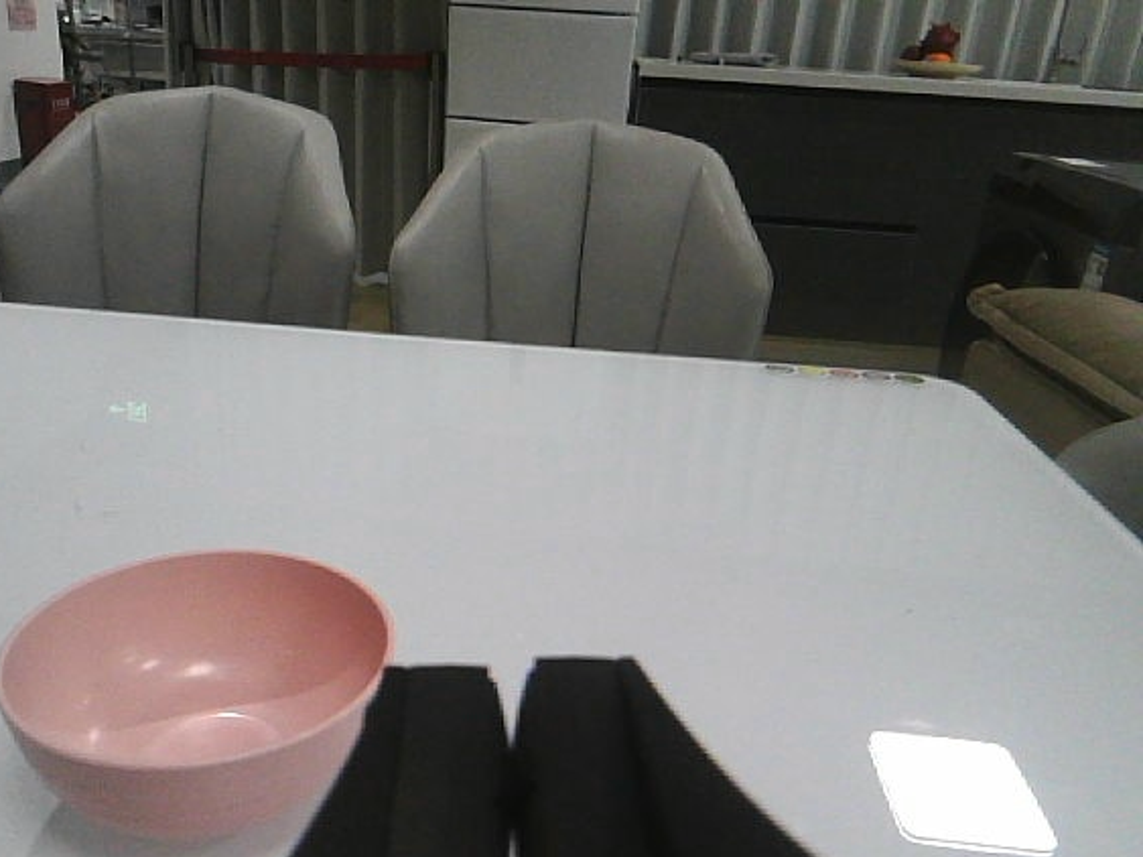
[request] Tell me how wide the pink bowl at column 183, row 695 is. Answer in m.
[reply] Roughly 0.122 m.
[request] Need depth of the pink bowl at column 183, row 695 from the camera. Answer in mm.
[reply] Roughly 400 mm.
